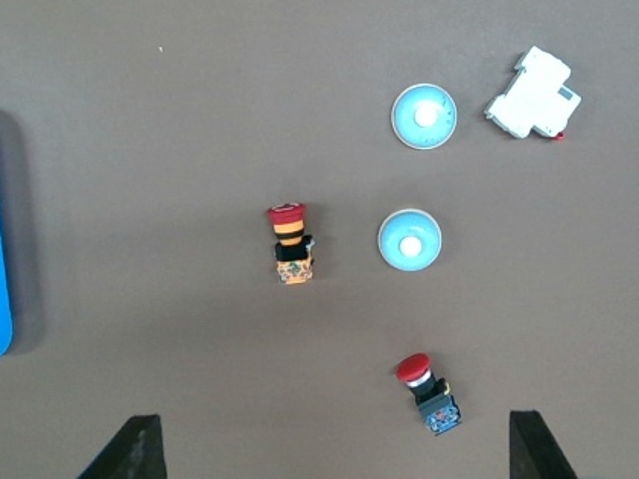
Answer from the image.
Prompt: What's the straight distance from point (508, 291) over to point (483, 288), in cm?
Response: 2.7 centimeters

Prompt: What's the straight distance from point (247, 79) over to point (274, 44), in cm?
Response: 4.4 centimeters

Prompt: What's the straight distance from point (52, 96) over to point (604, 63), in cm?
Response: 55.6 centimeters

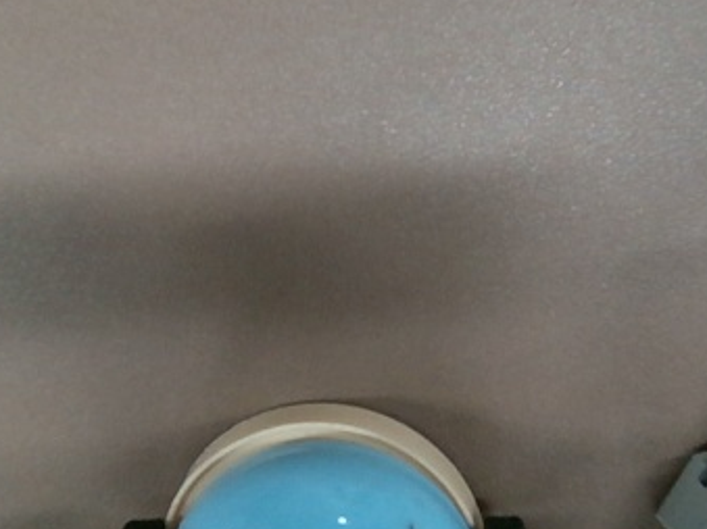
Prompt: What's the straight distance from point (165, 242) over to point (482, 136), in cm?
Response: 6.5 centimeters

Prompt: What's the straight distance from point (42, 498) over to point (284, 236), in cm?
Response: 7.3 centimeters

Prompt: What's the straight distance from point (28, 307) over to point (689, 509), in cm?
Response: 13.3 centimeters

